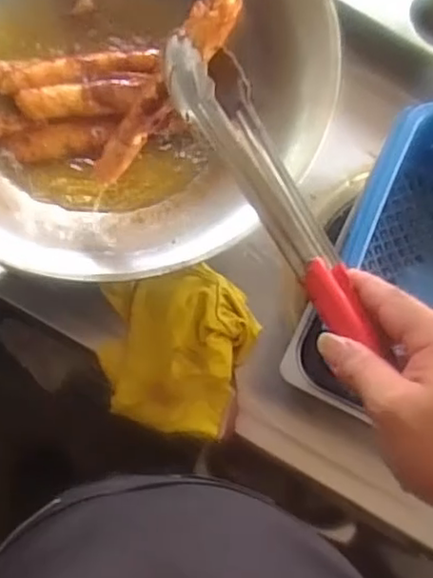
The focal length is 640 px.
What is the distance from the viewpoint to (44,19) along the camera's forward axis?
0.731 meters

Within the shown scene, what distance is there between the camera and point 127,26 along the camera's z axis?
75.8 cm

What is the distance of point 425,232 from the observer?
759 mm

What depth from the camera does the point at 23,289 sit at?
0.661 meters

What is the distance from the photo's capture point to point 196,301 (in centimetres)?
67.2

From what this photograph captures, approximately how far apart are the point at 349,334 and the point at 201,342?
10.77 inches

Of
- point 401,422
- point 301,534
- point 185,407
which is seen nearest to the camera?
point 401,422

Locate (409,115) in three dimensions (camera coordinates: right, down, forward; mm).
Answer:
(189, -168, 698)

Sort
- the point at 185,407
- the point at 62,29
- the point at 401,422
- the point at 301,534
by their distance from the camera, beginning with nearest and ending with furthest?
the point at 401,422 < the point at 301,534 < the point at 185,407 < the point at 62,29

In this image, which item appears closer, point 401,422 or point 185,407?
point 401,422

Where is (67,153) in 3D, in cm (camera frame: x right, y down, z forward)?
(-16.1, -14.1, 69.5)

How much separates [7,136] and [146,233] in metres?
0.190

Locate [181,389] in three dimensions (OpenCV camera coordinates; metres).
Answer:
(-0.036, 0.104, 0.645)

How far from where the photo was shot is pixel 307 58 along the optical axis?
695 mm

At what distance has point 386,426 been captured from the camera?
0.346 meters

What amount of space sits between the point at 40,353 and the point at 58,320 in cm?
32.3

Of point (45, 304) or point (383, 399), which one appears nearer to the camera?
point (383, 399)

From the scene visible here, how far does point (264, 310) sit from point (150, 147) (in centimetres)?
21.7

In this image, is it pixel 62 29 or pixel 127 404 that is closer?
pixel 127 404

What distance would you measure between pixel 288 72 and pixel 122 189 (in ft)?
0.684

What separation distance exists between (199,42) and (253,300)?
1.025 feet

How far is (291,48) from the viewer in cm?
71.0

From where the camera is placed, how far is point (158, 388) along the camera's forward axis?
0.653 meters
